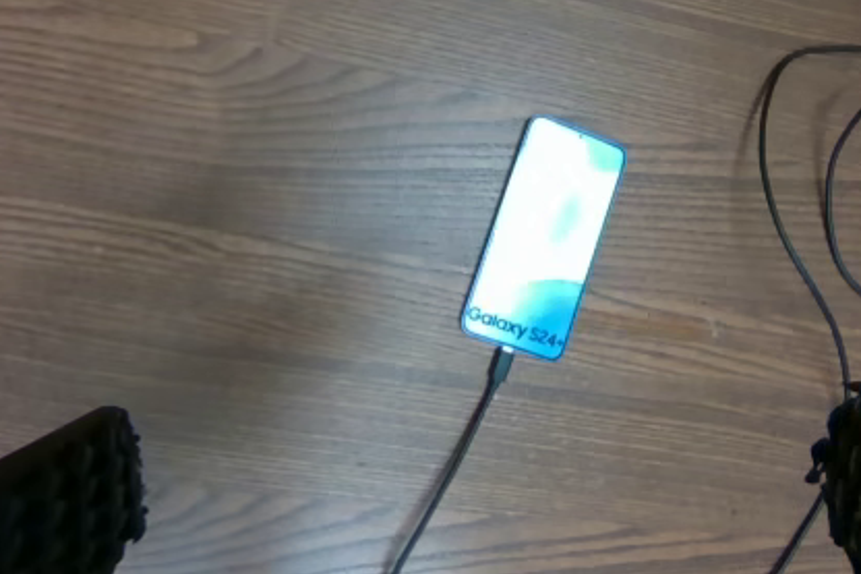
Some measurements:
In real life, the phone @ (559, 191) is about 156mm long.
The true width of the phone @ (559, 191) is 74mm.
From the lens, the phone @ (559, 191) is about 468mm away.
